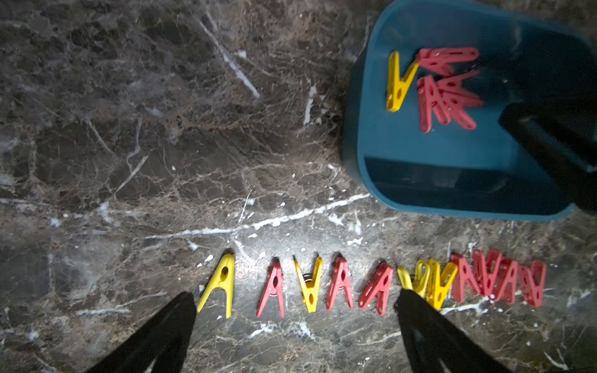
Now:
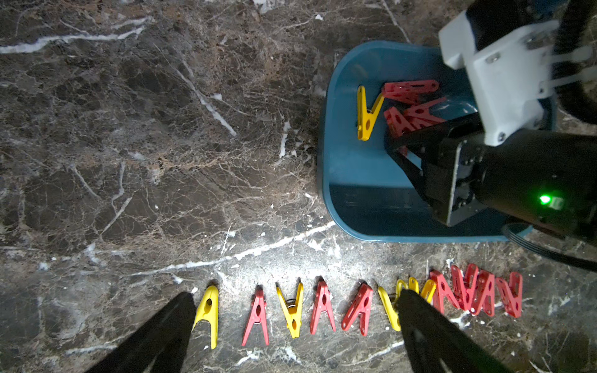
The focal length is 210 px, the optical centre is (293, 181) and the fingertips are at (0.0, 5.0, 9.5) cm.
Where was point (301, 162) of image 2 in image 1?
[326, 131]
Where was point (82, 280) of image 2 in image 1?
[94, 240]
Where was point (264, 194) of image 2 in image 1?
[286, 162]
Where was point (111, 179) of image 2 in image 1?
[126, 135]
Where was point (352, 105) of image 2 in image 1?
[383, 71]
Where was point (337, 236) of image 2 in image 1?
[358, 211]
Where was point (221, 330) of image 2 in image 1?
[236, 301]
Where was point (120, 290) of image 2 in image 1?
[133, 252]
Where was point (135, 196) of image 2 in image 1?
[151, 155]
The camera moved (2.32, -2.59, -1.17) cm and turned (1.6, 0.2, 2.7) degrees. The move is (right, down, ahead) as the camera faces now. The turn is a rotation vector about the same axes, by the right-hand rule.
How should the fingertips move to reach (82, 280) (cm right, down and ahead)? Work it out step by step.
Same point in image 1: (94, 240)
Lens distortion: small, but non-square pixels can throw off triangulation
Depth ≈ 21.0 cm
Right of the camera ≈ -21.1 cm
Down from the camera ≈ 9.4 cm
Offset = (right, down, depth) - fingertips = (-21.1, 9.4, 21.0) - (0.0, 5.0, 9.5) = (-21.1, 4.4, 11.5) cm
Is that point where the fingertips would close? no
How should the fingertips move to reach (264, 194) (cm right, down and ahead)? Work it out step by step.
Same point in image 1: (286, 162)
Lens distortion: small, but non-square pixels can throw off triangulation
Depth ≈ 23.6 cm
Right of the camera = (x - centre x) · depth / focal length = (264 - 293) · 23.6 / 210 = -3.3 cm
Down from the camera = (y - centre y) · depth / focal length = (194 - 181) · 23.6 / 210 = 1.5 cm
Offset = (right, down, depth) - fingertips = (-3.3, 1.5, 23.6) - (0.0, 5.0, 9.5) = (-3.3, -3.5, 14.1) cm
Is that point where the fingertips would close? no
